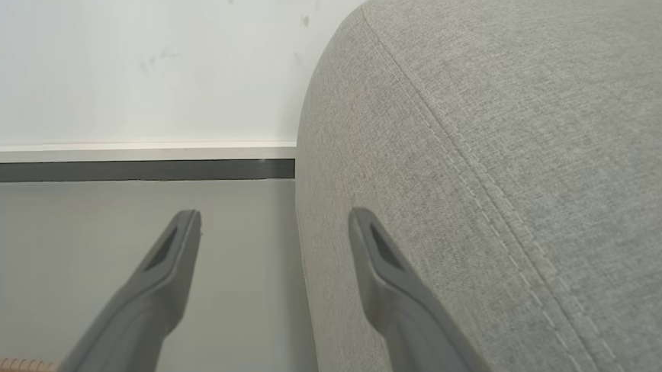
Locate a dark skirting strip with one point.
column 27, row 171
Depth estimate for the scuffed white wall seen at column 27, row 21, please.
Approximately 39.0 centimetres
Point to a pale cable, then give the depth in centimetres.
Not in frame
